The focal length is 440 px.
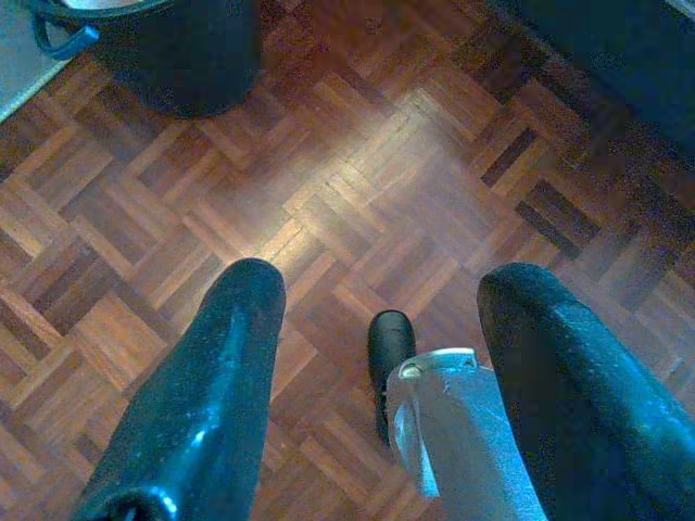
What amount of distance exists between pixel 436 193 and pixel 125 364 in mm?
532

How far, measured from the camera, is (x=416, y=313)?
65.6 centimetres

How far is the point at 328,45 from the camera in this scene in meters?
0.720

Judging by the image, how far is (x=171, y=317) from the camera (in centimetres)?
65.8

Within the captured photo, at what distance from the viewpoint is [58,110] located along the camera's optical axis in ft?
2.313

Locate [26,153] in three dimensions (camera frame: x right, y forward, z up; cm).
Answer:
(-50.5, 69.5, 16.7)

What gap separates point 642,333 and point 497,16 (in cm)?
55.7

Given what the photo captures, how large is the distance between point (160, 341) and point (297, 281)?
22.1 cm

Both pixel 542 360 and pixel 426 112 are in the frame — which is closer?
pixel 542 360

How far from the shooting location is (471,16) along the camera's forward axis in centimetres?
72.7

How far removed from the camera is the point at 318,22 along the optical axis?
0.726m

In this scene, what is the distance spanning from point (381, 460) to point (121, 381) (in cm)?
39.7

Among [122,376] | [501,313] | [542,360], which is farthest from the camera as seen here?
[122,376]

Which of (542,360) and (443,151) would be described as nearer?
(542,360)

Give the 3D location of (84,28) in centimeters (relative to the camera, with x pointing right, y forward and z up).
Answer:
(-23.0, 38.7, 20.4)

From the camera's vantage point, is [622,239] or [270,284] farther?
[622,239]

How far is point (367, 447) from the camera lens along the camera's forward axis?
63.1cm

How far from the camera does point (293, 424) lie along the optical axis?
63.5 cm

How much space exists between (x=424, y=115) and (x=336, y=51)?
0.591 ft

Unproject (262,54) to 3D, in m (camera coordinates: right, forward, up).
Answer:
(-0.135, 0.712, 0.333)

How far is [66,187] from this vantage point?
0.688 meters

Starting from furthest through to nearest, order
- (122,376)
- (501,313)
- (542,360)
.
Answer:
(122,376), (501,313), (542,360)

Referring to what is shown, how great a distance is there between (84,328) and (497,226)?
2.112 ft
